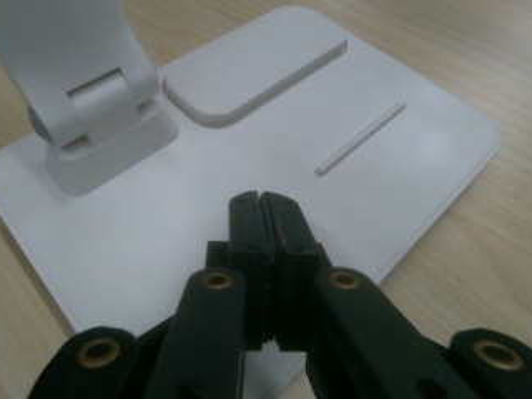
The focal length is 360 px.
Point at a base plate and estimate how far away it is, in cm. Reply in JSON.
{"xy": [112, 243], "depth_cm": 11.4}
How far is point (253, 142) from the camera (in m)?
0.137
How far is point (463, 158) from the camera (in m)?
0.137
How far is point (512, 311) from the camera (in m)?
0.118
